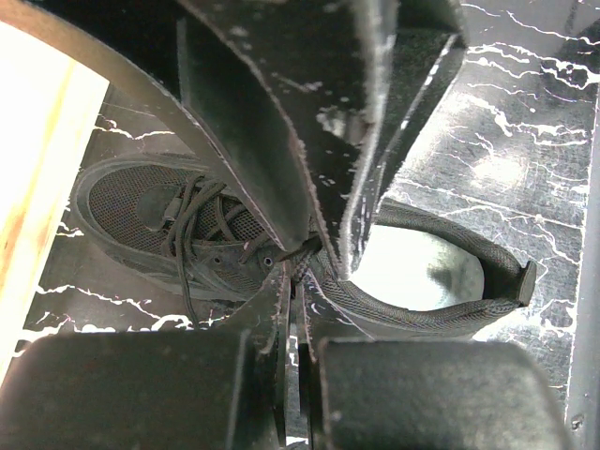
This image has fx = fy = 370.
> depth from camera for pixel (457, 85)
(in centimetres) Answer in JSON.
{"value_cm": 31.3}
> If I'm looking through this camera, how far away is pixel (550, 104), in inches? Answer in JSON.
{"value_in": 12.2}
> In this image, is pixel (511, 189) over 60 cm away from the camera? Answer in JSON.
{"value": false}
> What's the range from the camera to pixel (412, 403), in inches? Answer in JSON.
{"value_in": 1.3}
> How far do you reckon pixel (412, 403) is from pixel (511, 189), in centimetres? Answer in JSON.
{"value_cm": 31.0}
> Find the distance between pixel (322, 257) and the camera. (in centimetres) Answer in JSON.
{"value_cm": 17.1}
